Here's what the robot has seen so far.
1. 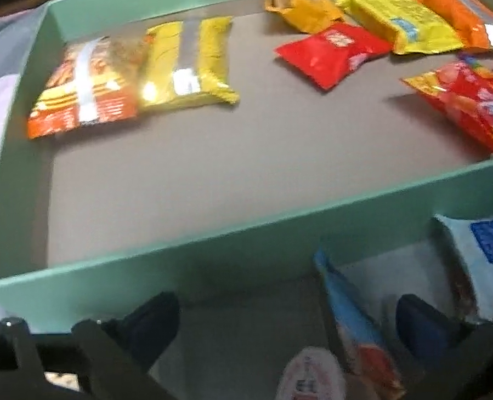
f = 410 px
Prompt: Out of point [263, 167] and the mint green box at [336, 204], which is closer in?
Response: the mint green box at [336, 204]

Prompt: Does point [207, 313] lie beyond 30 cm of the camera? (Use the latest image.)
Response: no

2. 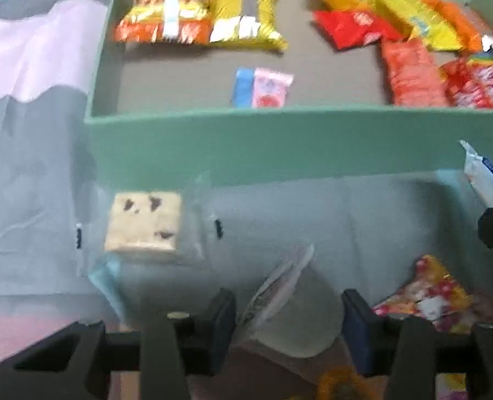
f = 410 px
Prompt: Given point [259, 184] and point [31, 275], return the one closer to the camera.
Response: point [31, 275]

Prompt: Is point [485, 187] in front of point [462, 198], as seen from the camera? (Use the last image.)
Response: yes

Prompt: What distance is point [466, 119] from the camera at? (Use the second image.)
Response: 20.6 cm

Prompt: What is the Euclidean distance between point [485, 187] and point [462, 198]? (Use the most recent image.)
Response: 7.4 cm

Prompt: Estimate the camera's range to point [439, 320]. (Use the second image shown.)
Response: 17.7 cm

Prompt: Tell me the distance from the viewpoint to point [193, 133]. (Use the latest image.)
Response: 18.8 cm

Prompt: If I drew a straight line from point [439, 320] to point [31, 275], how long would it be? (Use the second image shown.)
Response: 20.6 cm

